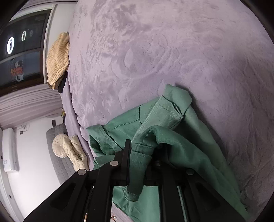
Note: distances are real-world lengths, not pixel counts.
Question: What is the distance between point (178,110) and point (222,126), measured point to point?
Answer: approx. 4.5 cm

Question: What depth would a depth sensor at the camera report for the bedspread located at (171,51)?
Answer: approx. 8.8 cm

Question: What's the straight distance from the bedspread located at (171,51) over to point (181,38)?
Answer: approx. 1.9 cm

